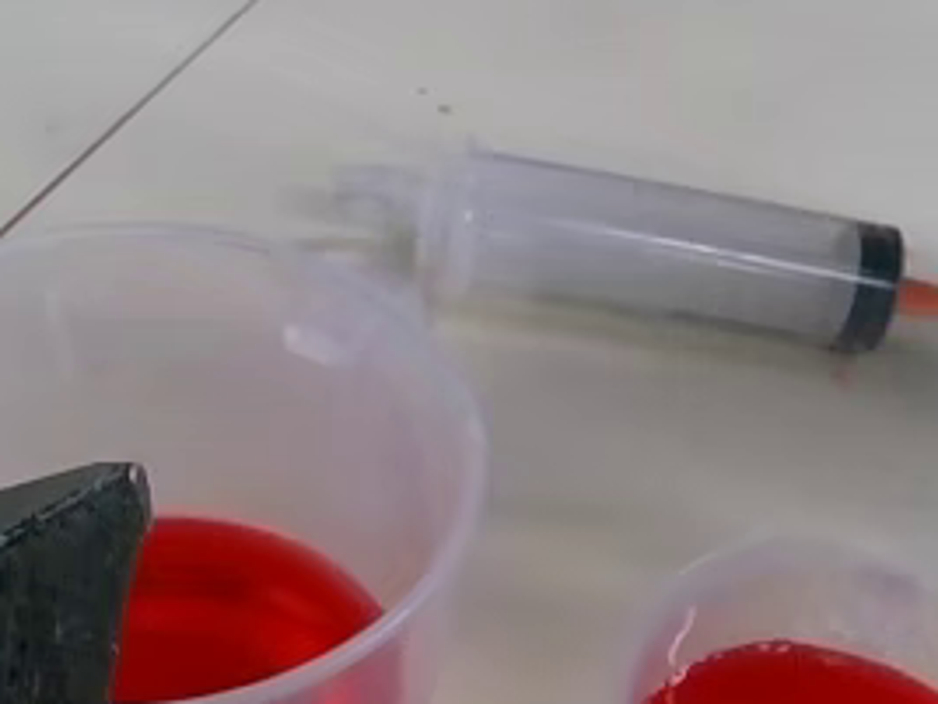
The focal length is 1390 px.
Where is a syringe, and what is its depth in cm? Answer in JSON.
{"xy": [498, 222], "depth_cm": 36.5}
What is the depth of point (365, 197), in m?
0.40
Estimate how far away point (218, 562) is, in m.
0.23
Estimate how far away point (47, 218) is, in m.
0.37
